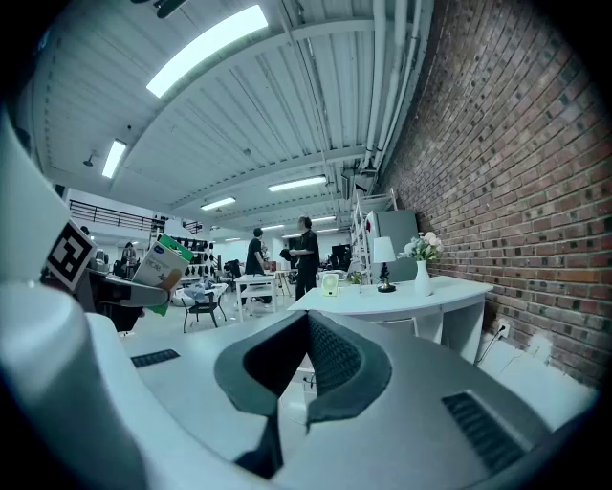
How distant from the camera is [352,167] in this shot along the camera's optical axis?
2842 mm

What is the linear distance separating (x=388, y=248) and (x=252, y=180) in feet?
9.223

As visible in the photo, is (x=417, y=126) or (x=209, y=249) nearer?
(x=417, y=126)

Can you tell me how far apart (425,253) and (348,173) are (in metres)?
2.561

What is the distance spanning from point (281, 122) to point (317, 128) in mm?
539

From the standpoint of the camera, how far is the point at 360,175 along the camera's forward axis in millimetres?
2572

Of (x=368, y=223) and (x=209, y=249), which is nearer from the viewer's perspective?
(x=368, y=223)

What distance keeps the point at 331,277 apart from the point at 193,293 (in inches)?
73.96

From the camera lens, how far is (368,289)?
39.92 inches

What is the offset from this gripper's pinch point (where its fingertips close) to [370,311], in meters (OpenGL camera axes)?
(0.313, -0.289, -0.519)

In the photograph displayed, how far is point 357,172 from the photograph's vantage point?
2.699 meters

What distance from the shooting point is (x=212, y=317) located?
1730 mm

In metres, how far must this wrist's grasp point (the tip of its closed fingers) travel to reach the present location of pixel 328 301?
0.827

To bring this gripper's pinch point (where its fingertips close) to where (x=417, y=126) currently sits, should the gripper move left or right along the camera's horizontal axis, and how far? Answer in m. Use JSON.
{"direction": "right", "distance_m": 1.161}

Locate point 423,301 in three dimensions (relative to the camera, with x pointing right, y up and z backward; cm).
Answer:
(59.0, -31.1, -58.7)

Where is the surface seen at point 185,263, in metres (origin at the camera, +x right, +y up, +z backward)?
(-0.217, -0.041, -0.213)

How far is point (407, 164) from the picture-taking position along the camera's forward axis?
4.895ft

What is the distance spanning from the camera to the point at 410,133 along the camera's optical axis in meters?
1.214

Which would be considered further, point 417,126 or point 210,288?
point 210,288

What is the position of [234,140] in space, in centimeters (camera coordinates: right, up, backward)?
(-113.7, 157.9, -186.0)

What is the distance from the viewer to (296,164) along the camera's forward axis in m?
2.458

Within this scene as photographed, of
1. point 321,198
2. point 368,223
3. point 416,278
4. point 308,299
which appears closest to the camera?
point 416,278

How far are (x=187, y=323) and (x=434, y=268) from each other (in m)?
3.651

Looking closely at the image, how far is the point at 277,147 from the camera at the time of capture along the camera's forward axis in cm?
219.5

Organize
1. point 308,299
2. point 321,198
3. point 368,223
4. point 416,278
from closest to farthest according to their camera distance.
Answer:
point 416,278, point 308,299, point 368,223, point 321,198

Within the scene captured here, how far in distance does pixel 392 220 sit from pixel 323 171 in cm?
203.8

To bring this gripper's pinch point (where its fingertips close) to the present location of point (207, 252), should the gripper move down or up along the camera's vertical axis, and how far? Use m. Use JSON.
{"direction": "down", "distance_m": 0.335}
